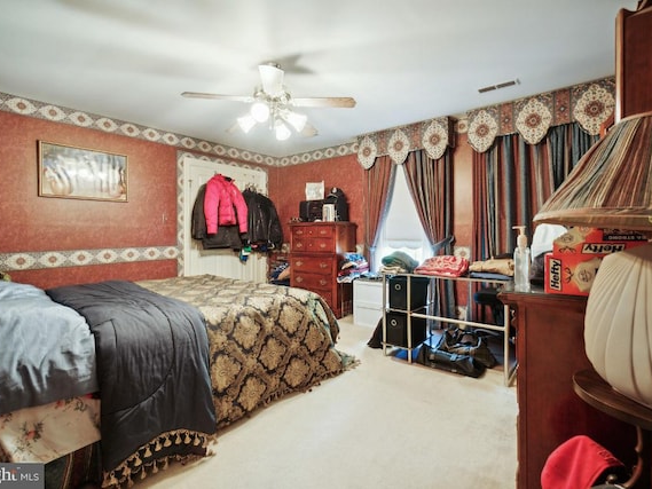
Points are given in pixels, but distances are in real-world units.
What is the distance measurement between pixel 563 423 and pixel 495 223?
8.71 ft

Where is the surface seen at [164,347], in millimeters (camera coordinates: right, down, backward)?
(-810, 519, -1627)

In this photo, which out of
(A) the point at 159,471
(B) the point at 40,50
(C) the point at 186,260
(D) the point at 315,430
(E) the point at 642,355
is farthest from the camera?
(C) the point at 186,260

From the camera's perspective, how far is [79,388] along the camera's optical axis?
140 cm

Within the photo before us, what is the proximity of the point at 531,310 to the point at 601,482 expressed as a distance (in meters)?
0.46

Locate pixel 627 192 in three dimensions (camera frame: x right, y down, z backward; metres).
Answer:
(0.54, -0.09, -0.56)

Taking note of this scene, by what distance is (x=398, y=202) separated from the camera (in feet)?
13.5

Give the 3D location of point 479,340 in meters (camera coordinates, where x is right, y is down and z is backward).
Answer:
(1.39, 0.87, -2.87)

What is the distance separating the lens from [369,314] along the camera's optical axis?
3786 millimetres

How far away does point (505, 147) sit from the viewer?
129 inches

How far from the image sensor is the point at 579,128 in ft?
9.33

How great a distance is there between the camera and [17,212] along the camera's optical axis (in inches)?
119

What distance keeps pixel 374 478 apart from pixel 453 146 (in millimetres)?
3296

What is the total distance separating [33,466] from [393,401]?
1875 mm

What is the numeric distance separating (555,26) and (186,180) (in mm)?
3923

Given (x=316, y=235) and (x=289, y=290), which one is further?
(x=316, y=235)

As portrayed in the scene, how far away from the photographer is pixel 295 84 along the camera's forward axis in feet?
8.84

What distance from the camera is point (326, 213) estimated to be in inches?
174

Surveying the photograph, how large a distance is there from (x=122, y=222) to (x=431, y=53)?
352cm

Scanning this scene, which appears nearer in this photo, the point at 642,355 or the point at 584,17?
the point at 642,355

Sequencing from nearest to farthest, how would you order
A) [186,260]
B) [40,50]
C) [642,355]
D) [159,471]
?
[642,355] → [159,471] → [40,50] → [186,260]

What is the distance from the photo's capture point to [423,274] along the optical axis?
2.84m

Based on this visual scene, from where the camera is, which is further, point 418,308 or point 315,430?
point 418,308
